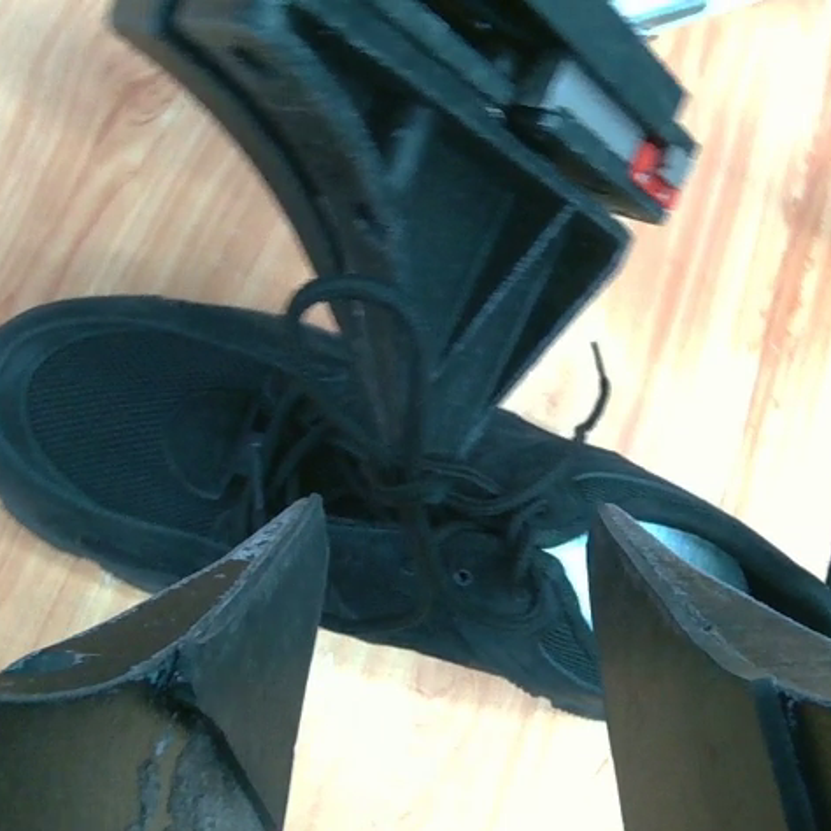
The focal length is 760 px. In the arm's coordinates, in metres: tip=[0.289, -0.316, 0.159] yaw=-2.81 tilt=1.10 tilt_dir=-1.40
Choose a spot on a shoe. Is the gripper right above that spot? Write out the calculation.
Shoe: at (158, 412)
Where the gripper would land: (341, 540)
Gap right in the picture ≈ -0.063 m
Gap up in the picture ≈ 0.031 m
Picture right, in the arm's axes = (cos(yaw), sin(yaw)) = (cos(-2.81), sin(-2.81)) = (-0.946, -0.326)
Picture up, in the arm's axes = (-sin(yaw), cos(yaw)) = (0.326, -0.946)
Move = gap right * picture right + gap up * picture up = -0.063 * (-0.946, -0.326) + 0.031 * (0.326, -0.946) = (0.070, -0.009) m
New position = tip + move = (0.289, -0.316) + (0.070, -0.009) = (0.359, -0.325) m
Distance to move = sqrt(0.070^2 + (-0.009)^2) = 0.071 m
Lined up (within 0.02 m)? 0.071 >= 0.02, so no
